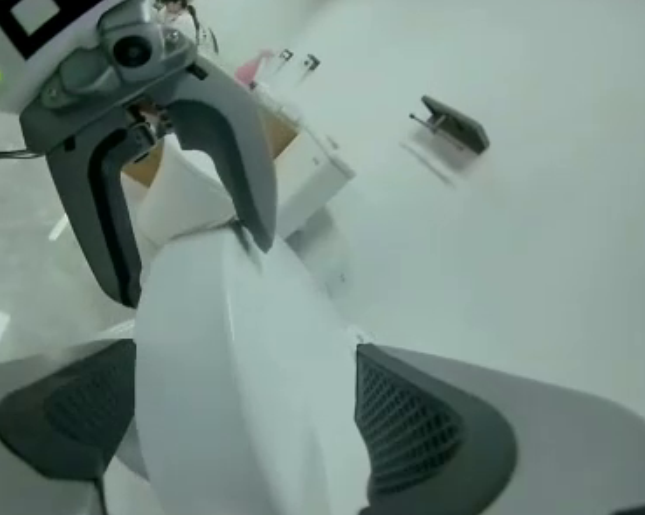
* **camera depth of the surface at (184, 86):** 10 cm
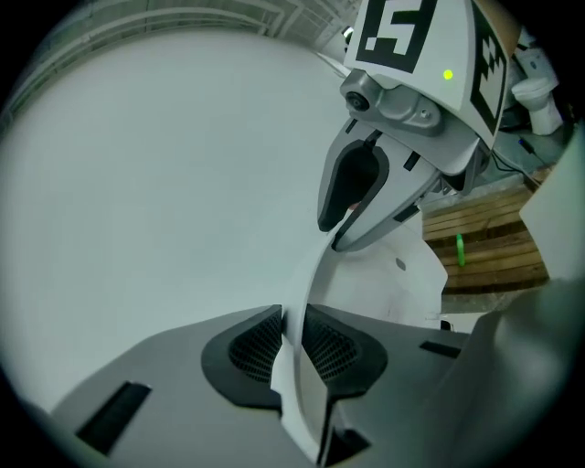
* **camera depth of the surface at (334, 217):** 13 cm
